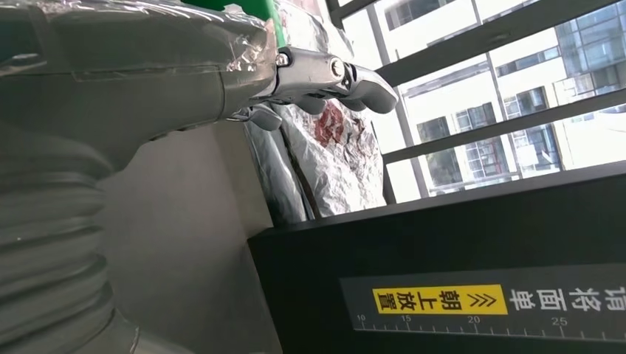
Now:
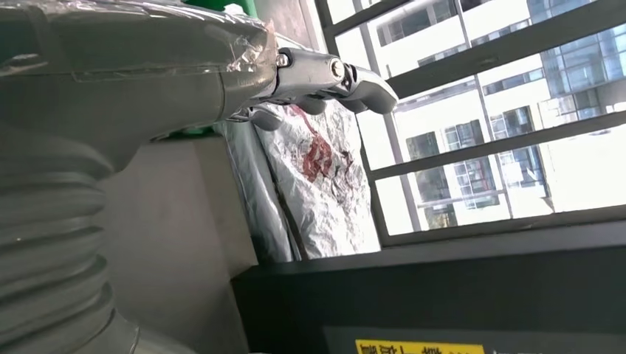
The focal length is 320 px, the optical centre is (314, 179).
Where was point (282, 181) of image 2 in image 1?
[295, 144]
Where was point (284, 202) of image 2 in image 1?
[297, 166]
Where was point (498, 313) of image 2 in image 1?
[515, 250]
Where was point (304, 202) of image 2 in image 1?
[317, 165]
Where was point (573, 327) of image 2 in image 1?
[591, 257]
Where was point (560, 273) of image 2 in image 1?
[578, 204]
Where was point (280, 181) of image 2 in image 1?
[293, 145]
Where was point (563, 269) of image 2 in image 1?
[581, 200]
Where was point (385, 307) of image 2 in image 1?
[401, 254]
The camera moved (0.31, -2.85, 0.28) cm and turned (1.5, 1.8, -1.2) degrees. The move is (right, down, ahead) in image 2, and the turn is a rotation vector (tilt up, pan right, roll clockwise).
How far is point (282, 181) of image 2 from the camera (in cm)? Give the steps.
In image 1: (295, 144)
Lens distortion: small
Corrected for the turn = (295, 144) rotated by (-1.5, -1.8, 1.2) degrees = (286, 152)
Shift in y = 152 - 181 = -29 px
Pixels from centre = 152 - 179 = -27 px
Depth = (focal length · move down - pixels from centre · move ahead) / shift = (320 · (-2.85) - (-27) · 0.28) / (-29) = (-912 - (-7.56)) / (-29) = -904.44 / (-29) = 31.2 cm
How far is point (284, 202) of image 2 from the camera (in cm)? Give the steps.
In image 1: (297, 166)
Lens distortion: small
Corrected for the turn = (297, 166) rotated by (-1.5, -1.8, 1.2) degrees = (287, 174)
Shift in y = 174 - 202 = -28 px
Pixels from centre = 174 - 179 = -5 px
Depth = (focal length · move down - pixels from centre · move ahead) / shift = (320 · (-2.85) - (-5) · 0.28) / (-28) = (-912 - (-1.4)) / (-28) = -910.6 / (-28) = 32.5 cm
